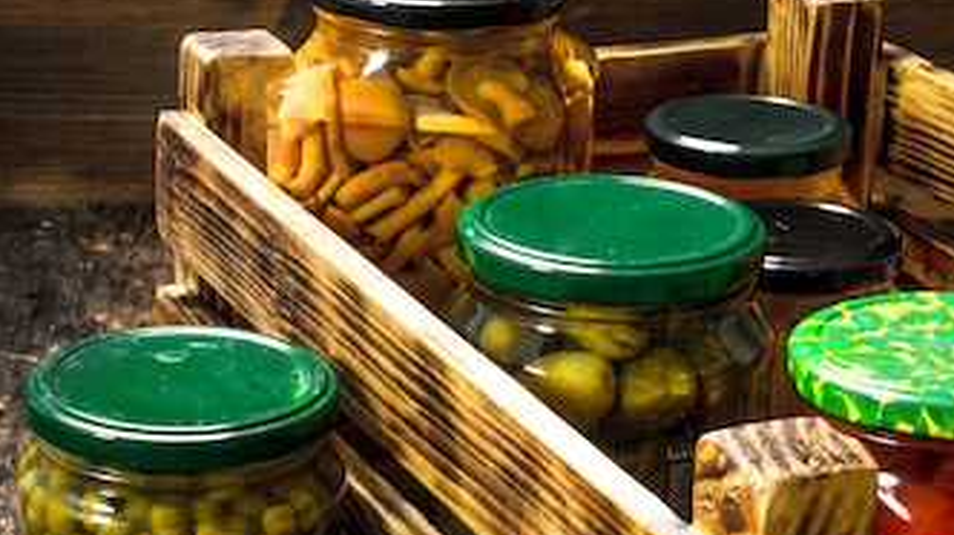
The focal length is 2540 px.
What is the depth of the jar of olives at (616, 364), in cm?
89.4
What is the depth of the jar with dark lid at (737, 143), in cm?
111.3
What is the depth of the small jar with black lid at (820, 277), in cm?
101.5
